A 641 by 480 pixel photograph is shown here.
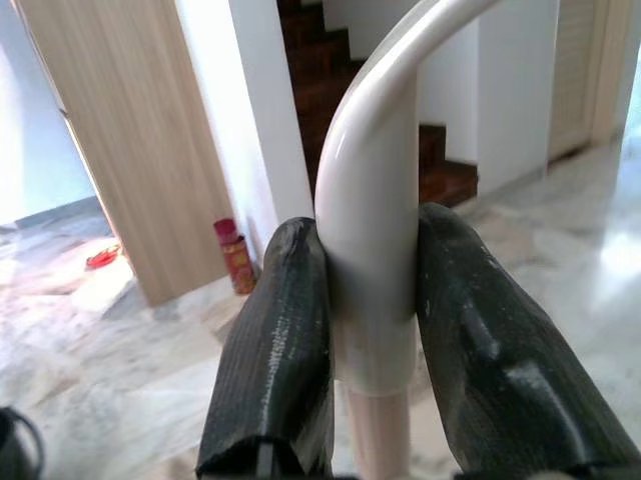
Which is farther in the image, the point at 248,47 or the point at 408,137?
the point at 248,47

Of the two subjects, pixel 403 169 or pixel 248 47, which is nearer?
pixel 403 169

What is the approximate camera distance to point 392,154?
0.072 m

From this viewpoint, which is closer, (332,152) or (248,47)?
(332,152)

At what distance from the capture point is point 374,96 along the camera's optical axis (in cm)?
6.5

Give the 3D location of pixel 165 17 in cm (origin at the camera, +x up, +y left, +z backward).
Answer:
(69.9, 49.9, -130.5)

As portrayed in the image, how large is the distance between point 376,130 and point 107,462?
120.0 centimetres

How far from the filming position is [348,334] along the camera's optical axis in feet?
0.300

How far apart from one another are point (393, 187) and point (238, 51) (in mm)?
1114

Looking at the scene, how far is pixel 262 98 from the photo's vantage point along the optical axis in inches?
43.60

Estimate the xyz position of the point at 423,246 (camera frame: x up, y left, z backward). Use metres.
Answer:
(-0.002, -0.020, -0.079)

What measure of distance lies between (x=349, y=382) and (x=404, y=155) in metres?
0.059

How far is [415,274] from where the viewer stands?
0.083 meters

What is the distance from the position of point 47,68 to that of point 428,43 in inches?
57.49

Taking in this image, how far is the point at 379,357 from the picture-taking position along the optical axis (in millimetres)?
93

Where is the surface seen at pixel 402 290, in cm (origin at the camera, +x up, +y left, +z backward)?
(-1.2, -1.7, -8.3)

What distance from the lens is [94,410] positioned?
3.714ft

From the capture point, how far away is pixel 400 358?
3.76 inches

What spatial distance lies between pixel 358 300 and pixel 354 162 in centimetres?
2.9

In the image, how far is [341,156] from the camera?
7.3 cm
